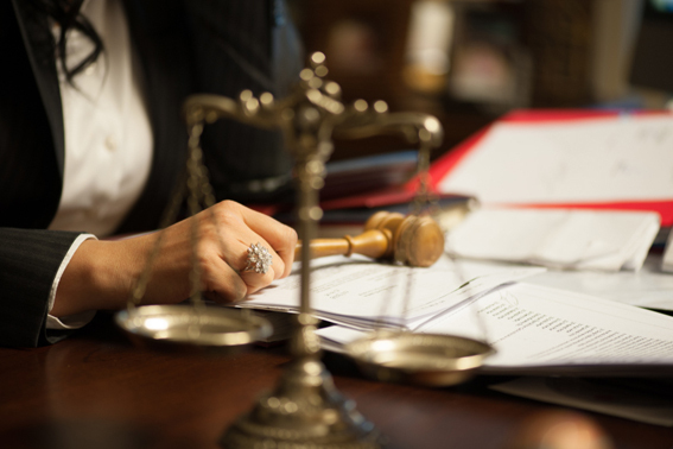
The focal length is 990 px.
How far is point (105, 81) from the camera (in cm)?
112.1
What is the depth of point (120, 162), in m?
1.120
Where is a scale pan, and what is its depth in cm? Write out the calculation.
Pixel: (192, 327)
Edges: (115, 321), (272, 329)
Size in the image = √((272 − 115)² + (329 − 321)²) = 157 px
True size ≈ 9.4 cm
Distance from the camera = focal length × true size / size in the image = 990 × 9.4 / 157 = 59.3 cm
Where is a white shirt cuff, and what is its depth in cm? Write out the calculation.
Pixel: (75, 317)
Edges: (64, 328), (78, 235)
Size in the image = √((78 − 64)² + (328 − 235)²) = 94 px
True size ≈ 7.2 cm
Distance from the camera = focal length × true size / size in the image = 990 × 7.2 / 94 = 75.8 cm
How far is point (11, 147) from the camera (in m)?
0.919
